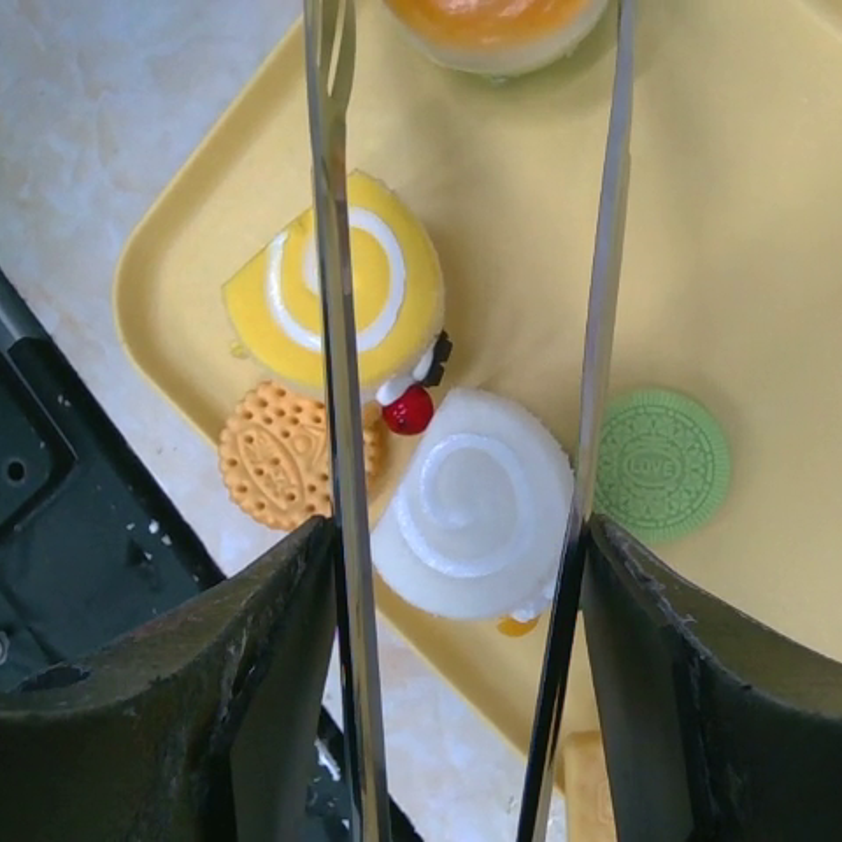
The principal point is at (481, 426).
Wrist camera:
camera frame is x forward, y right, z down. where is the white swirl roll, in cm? (19.9, -0.2, 1.9)
